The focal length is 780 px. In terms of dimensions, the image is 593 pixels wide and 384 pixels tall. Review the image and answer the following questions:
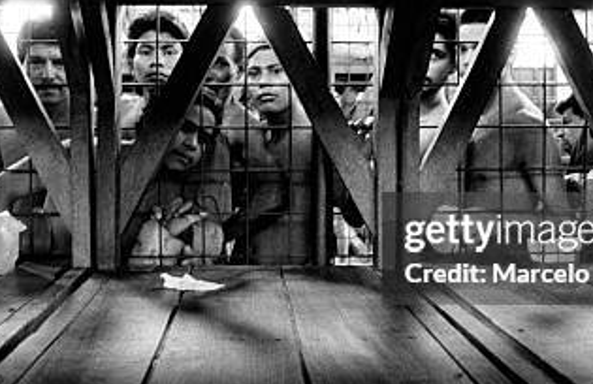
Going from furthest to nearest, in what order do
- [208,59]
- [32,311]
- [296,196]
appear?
[296,196]
[208,59]
[32,311]

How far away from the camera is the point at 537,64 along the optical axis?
7.19 metres

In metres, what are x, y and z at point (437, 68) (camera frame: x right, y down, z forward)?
(1.10, -0.96, 6.05)

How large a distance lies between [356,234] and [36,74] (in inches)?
120

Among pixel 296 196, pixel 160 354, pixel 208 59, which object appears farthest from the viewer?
pixel 296 196

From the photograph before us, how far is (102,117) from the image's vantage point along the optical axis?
4282mm

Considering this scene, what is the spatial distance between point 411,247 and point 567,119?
309 centimetres

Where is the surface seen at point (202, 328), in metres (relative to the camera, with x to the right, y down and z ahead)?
(-0.39, 0.56, 3.27)

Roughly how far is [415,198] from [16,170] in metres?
2.76

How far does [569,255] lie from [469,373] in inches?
138

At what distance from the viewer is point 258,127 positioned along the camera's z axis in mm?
4948

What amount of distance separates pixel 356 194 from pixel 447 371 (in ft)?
5.70

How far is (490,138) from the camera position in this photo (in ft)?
18.6

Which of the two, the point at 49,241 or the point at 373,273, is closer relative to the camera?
the point at 373,273

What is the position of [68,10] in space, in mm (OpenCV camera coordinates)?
(-1160, -923, 3907)

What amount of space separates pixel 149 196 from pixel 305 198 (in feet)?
3.70

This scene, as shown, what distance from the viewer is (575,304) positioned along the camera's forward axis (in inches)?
149

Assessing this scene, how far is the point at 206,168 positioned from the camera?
542cm

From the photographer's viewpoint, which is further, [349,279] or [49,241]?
[49,241]

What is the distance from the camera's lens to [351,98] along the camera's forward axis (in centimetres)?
664

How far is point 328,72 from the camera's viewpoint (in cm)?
526

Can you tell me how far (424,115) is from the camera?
5937 millimetres

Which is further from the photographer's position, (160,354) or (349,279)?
(349,279)
